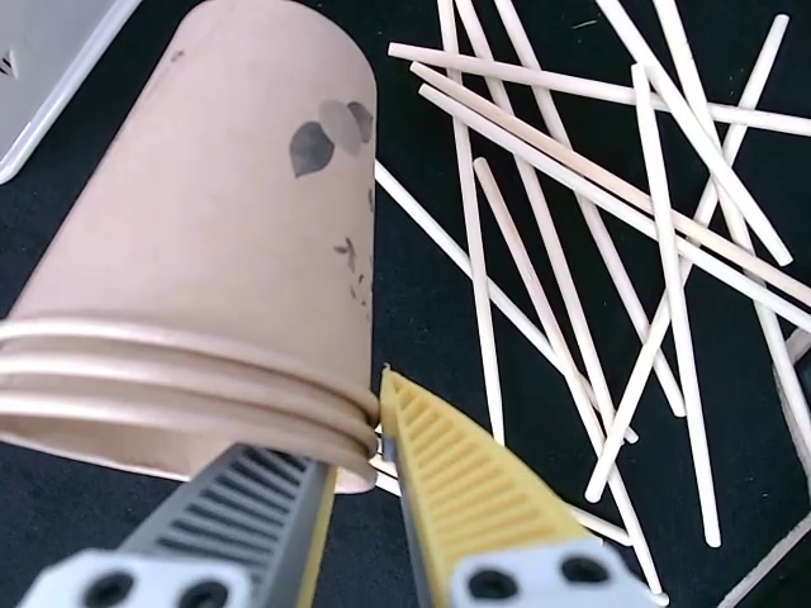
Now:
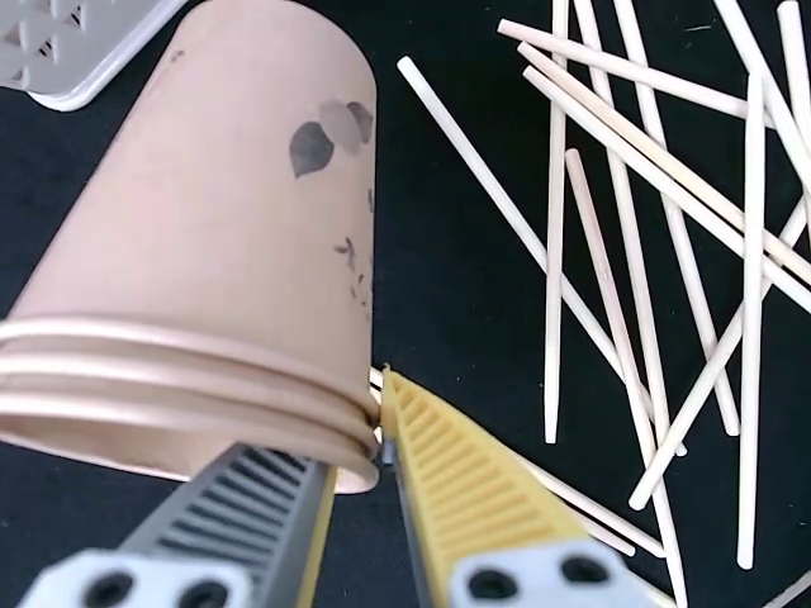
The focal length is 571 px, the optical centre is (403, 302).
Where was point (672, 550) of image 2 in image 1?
[637, 536]
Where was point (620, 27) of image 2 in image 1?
[508, 34]
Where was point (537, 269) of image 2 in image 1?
[463, 276]
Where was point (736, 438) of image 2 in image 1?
[684, 419]
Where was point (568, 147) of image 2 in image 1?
[475, 157]
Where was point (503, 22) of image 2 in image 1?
[392, 45]
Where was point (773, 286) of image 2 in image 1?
[694, 267]
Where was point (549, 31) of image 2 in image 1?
[440, 47]
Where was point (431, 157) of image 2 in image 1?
hidden
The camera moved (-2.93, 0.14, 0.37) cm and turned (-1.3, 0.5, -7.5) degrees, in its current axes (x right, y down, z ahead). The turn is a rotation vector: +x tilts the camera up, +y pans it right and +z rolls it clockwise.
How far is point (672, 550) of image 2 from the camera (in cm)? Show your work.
In image 1: (637, 536)
Lens distortion: small
Corrected for the turn = (637, 536) rotated by (1.3, -0.5, 7.5) degrees = (598, 548)
Shift in x = 598 − 672 = -74 px
Pixels from centre = 598 − 403 = 195 px
Depth = (focal length × move right − pixels from centre × move ahead) ÷ shift = (571 × (-2.93) − 195 × 0.37) ÷ (-74) = (-1673.03 − 72.15) ÷ (-74) = -1745.18 ÷ (-74) = 23.6 cm
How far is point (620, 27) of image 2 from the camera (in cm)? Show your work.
In image 1: (508, 34)
Lens distortion: small
Corrected for the turn = (508, 34) rotated by (1.3, -0.5, 7.5) degrees = (539, 34)
Shift in x = 539 − 620 = -81 px
Pixels from centre = 539 − 403 = 136 px
Depth = (focal length × move right − pixels from centre × move ahead) ÷ shift = (571 × (-2.93) − 136 × 0.37) ÷ (-81) = (-1673.03 − 50.32) ÷ (-81) = -1723.35 ÷ (-81) = 21.3 cm
